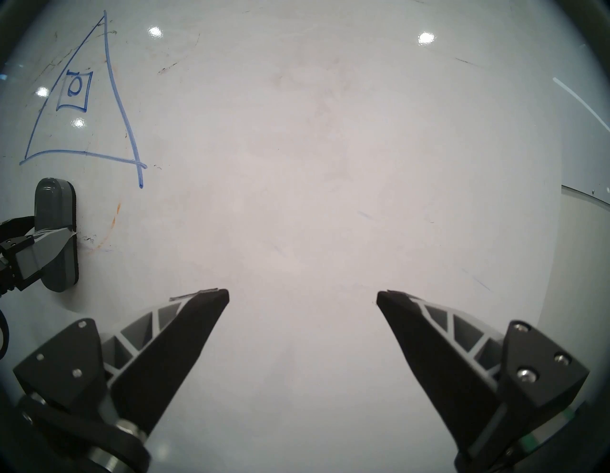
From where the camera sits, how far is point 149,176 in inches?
8.22

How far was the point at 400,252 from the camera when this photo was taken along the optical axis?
0.209 metres

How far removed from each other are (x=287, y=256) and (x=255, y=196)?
6.2 cm

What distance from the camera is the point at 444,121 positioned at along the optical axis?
0.195 metres

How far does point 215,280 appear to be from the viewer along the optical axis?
8.53 inches

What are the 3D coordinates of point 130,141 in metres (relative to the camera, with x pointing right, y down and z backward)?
(-0.169, -0.088, -0.206)

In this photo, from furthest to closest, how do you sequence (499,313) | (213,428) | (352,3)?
1. (213,428)
2. (499,313)
3. (352,3)

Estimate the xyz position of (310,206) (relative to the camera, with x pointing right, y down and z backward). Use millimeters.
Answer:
(8, -22, -207)

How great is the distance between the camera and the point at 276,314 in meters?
0.218

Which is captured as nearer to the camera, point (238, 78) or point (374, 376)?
point (238, 78)

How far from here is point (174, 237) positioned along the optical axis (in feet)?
0.702

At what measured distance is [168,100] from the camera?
201 mm

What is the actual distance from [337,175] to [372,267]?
8.9cm

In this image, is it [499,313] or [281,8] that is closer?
[281,8]

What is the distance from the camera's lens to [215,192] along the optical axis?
0.209 meters

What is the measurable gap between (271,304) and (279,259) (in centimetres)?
4.5

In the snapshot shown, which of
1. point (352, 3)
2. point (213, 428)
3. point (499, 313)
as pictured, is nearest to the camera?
point (352, 3)

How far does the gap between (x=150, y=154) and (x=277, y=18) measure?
177 millimetres

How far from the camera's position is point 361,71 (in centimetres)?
19.3

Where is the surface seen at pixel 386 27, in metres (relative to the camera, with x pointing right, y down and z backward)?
(0.080, -0.193, -0.187)

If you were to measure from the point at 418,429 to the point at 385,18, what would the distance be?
1.443 ft

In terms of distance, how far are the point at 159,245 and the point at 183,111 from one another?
13.0cm

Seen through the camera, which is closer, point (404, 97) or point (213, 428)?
point (404, 97)
